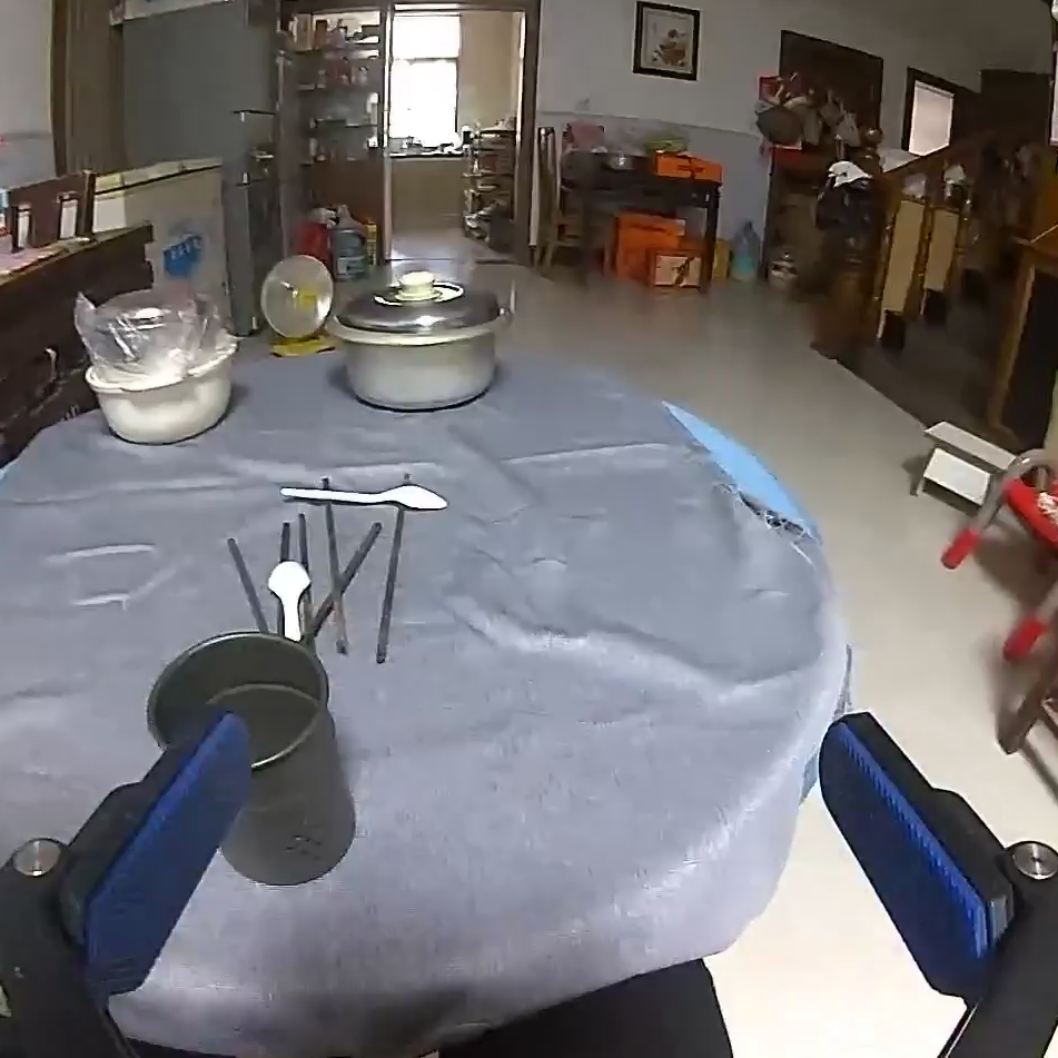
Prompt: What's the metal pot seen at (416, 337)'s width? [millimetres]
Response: 195mm

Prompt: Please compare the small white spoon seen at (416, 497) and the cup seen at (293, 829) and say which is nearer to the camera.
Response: The cup

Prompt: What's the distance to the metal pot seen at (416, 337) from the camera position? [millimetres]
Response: 707mm

